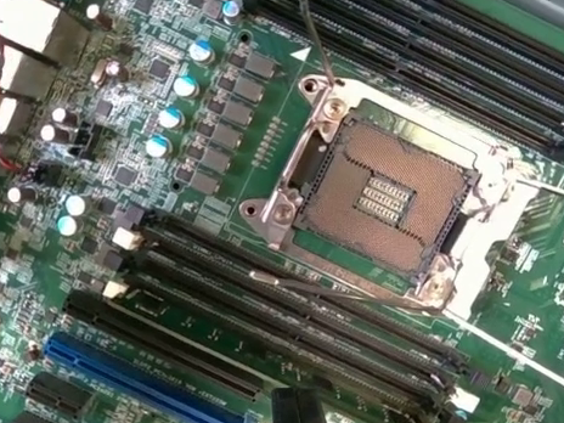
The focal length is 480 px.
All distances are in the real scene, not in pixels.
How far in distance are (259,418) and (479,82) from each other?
0.169 metres

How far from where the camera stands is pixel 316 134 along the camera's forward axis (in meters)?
0.198

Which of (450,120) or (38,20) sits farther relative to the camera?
(450,120)

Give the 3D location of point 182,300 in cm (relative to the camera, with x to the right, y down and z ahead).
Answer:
(-4.1, 3.7, 19.7)

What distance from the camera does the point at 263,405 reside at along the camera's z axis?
0.683 ft

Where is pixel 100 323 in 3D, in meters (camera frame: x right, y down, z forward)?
(-0.075, 0.047, 0.193)

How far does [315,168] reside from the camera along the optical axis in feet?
0.656

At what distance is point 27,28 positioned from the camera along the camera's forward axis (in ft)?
0.539

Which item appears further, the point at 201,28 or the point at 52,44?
the point at 201,28

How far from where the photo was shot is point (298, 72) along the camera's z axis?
19.7cm

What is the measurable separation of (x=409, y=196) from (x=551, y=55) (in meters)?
0.078

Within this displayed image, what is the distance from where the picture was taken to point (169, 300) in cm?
19.6

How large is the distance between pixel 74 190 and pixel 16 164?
27mm

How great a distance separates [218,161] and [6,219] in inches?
3.79

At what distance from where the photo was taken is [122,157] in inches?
7.82

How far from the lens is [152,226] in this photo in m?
0.199
